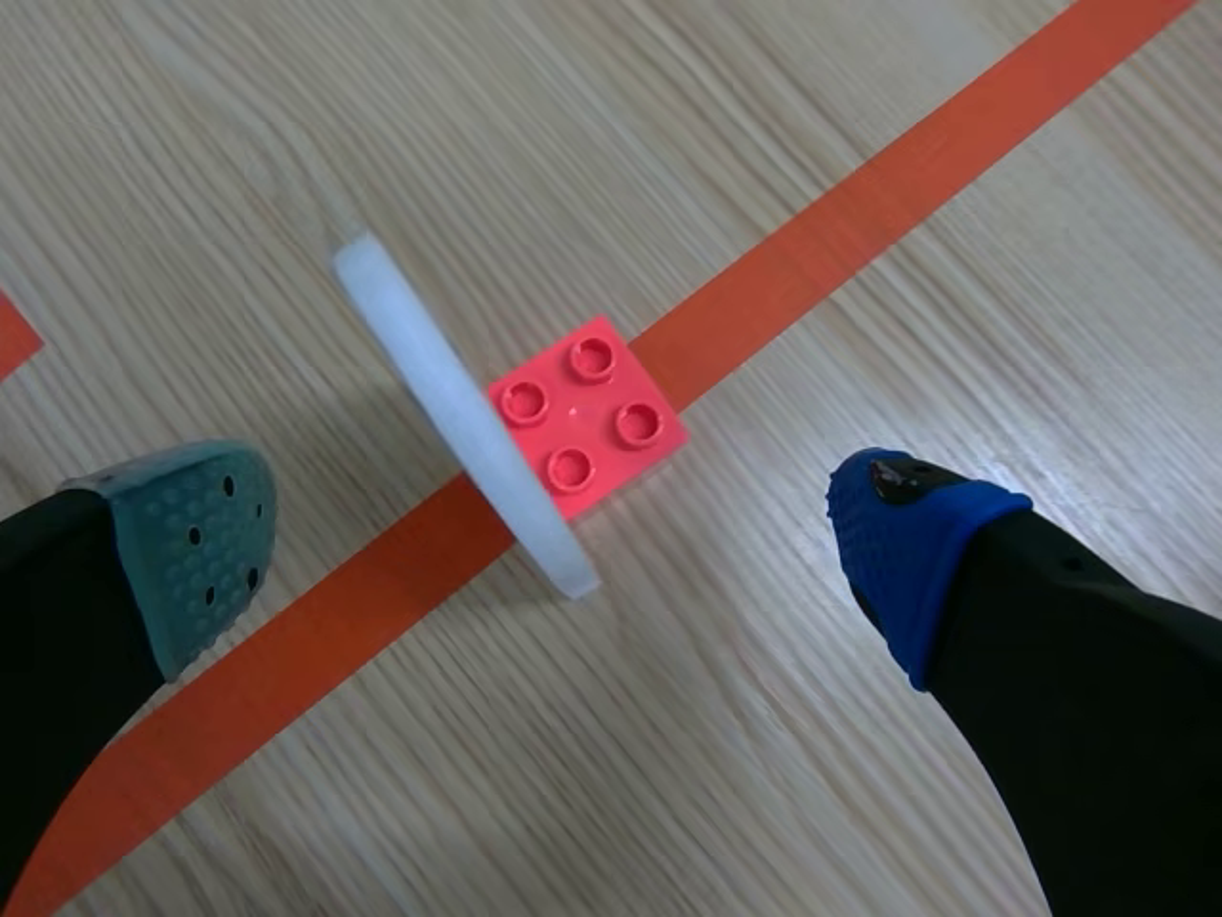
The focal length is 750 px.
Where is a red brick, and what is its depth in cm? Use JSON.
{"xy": [587, 417], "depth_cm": 15.0}
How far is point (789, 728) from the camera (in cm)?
16.0
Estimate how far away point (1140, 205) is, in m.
0.186
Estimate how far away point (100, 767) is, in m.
0.154
